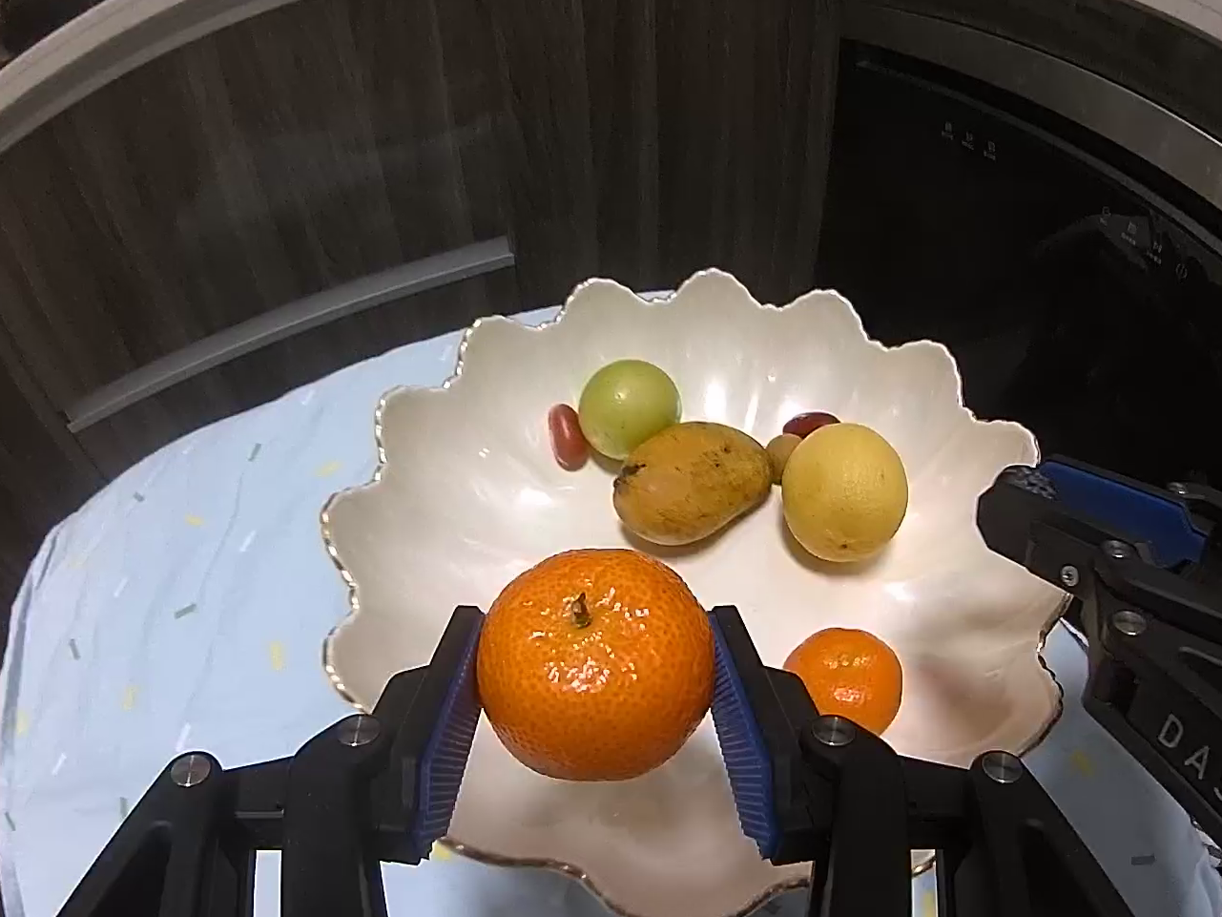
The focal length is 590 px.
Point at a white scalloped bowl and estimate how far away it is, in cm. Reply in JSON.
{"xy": [466, 500], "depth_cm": 26.4}
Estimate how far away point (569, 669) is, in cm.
9.2
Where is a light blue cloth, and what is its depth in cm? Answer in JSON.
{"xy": [174, 616], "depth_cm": 24.8}
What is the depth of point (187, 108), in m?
0.361
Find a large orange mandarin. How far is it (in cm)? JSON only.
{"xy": [598, 642], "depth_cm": 9.5}
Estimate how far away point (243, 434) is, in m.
0.338
